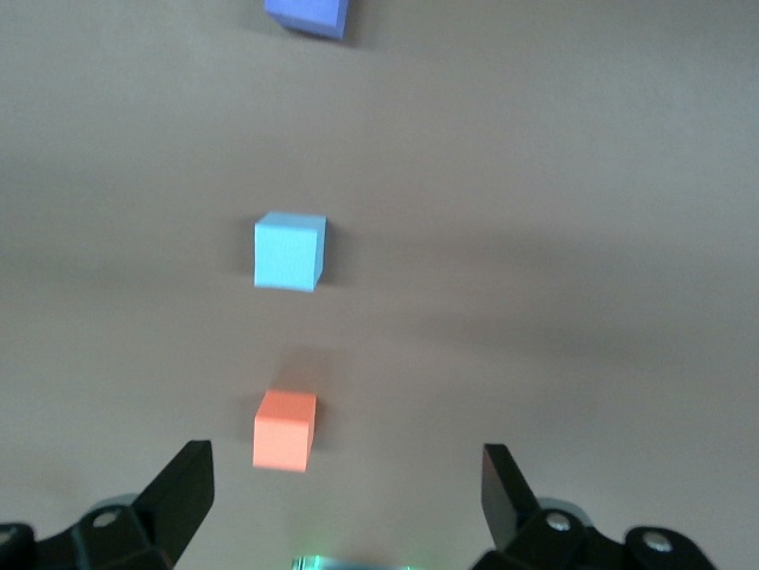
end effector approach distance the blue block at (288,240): 0.27 metres.
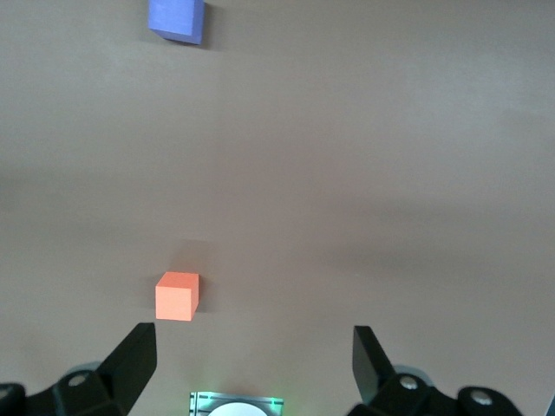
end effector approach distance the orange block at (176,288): 0.39 metres.
